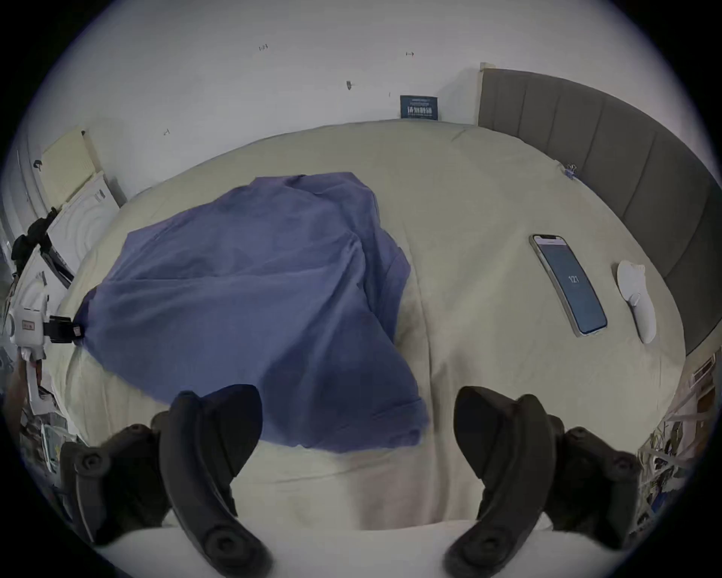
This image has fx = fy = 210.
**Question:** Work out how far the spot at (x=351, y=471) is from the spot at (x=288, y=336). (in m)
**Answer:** Around 0.133 m.

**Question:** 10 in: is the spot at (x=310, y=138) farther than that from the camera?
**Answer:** Yes.

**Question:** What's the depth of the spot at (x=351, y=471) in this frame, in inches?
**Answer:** Around 4.2 in.

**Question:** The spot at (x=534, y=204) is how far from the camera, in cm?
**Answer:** Around 25.7 cm.

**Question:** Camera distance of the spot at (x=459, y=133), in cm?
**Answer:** Around 51.6 cm.

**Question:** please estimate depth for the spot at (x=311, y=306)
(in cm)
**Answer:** Around 21.1 cm.

